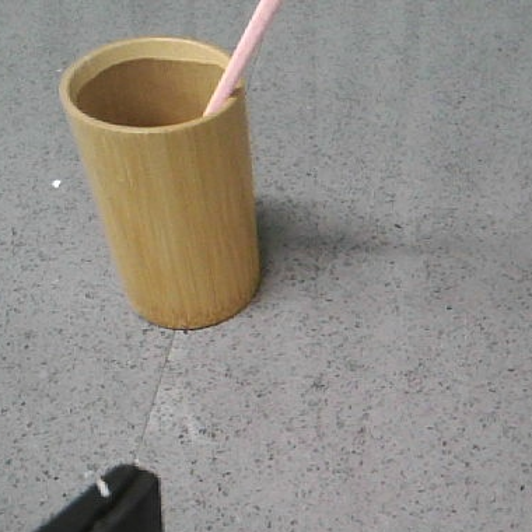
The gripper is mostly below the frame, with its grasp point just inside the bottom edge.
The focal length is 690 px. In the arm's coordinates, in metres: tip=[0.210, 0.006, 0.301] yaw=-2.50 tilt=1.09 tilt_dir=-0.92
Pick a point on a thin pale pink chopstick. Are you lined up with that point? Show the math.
Thin pale pink chopstick: pixel (230, 76)
Spot straight below the gripper: below the picture
Error right in the picture ≈ -0.049 m
Error up in the picture ≈ 0.227 m
Picture right, in the arm's axes = (cos(yaw), sin(yaw)) = (cos(-2.50), sin(-2.50)) = (-0.801, -0.598)
Picture up, in the arm's axes = (-sin(yaw), cos(yaw)) = (0.598, -0.801)
Move = error right * picture right + error up * picture up = -0.049 * (-0.801, -0.598) + 0.227 * (0.598, -0.801) = (0.175, -0.153) m
New position = tip + move = (0.210, 0.006) + (0.175, -0.153) = (0.385, -0.147) m
Length of the move = sqrt(0.175^2 + (-0.153)^2) = 0.232 m
Lined up (within 0.02 m)? 0.232 >= 0.02, so no
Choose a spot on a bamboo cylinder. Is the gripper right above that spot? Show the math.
Bamboo cylinder: pixel (170, 171)
Spot straight below the gripper: below the picture
Error right in the picture ≈ -0.078 m
Error up in the picture ≈ 0.200 m
Picture right, in the arm's axes = (cos(yaw), sin(yaw)) = (cos(-2.50), sin(-2.50)) = (-0.801, -0.598)
Picture up, in the arm's axes = (-sin(yaw), cos(yaw)) = (0.598, -0.801)
Move = error right * picture right + error up * picture up = -0.078 * (-0.801, -0.598) + 0.200 * (0.598, -0.801) = (0.182, -0.114) m
New position = tip + move = (0.210, 0.006) + (0.182, -0.114) = (0.392, -0.108) m
Length of the move = sqrt(0.182^2 + (-0.114)^2) = 0.215 m
Lined up (within 0.02 m)? 0.215 >= 0.02, so no
